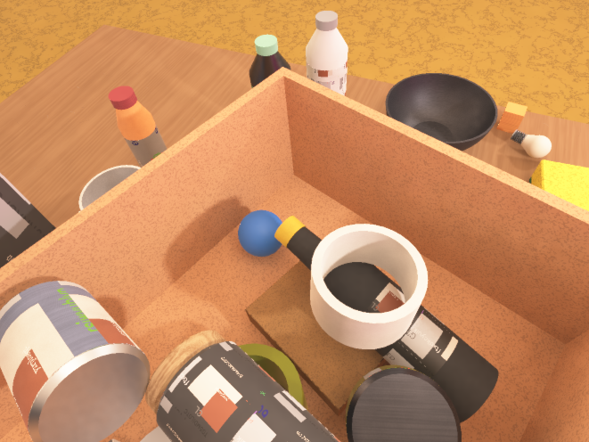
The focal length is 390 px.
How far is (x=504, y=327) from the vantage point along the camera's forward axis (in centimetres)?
42.3

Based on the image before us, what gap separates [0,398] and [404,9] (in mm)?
2514

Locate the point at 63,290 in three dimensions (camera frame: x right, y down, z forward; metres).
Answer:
(-0.177, 0.053, 0.305)

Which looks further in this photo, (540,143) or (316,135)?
(540,143)

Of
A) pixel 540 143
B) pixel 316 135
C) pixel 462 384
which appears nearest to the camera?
pixel 462 384

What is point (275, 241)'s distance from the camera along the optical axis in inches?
18.03

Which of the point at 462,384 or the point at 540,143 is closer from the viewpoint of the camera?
the point at 462,384

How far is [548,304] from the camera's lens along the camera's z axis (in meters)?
0.39

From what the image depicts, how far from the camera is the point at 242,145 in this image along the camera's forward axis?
0.44m

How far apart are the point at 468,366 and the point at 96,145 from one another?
23.85 inches

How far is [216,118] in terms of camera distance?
1.291ft

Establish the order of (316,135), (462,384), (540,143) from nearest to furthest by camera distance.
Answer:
(462,384) < (316,135) < (540,143)

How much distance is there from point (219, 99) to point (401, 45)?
1690 mm

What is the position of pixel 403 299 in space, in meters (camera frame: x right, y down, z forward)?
(0.098, 0.070, 0.355)

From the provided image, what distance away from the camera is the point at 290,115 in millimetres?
469

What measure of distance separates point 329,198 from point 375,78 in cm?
154.8

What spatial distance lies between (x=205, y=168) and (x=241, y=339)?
190 mm

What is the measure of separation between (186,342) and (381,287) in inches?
6.84

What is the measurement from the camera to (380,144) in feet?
1.30

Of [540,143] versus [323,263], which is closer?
[323,263]

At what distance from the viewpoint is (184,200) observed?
41.4 cm

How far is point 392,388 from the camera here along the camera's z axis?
306 millimetres

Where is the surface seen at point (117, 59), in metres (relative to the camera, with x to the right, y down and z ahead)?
(-0.355, -0.324, 0.773)
